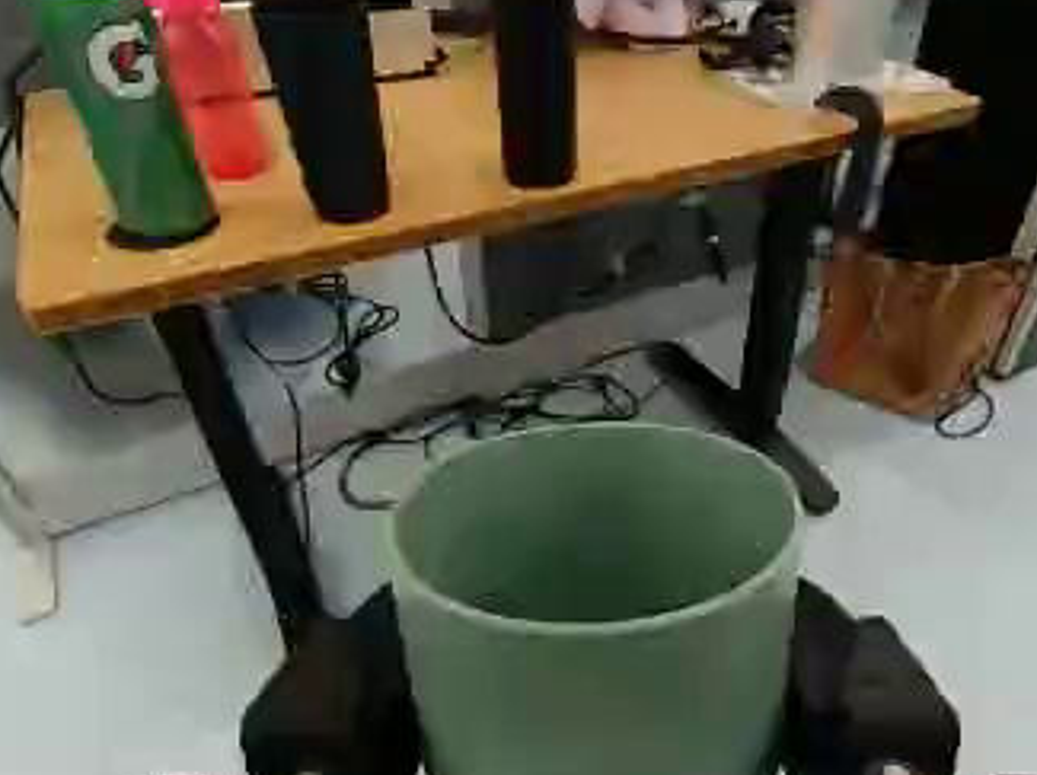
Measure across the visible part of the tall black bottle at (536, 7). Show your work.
Real size ~ 7.3 cm
Endpoints: (491, 5), (574, 9)
Size in the image = sqrt((574 - 491)**2 + (9 - 5)**2) = 83 px
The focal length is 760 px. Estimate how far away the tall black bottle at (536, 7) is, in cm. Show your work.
Distance from the camera = focal length * real size / size in the image = 760 * 7.3 / 83 = 66.8 cm
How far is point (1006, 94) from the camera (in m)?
1.442
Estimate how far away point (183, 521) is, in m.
1.321
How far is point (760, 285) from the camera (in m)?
1.248
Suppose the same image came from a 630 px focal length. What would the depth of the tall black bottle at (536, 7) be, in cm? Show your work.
Distance from the camera = focal length * real size / size in the image = 630 * 7.3 / 83 = 55.4 cm
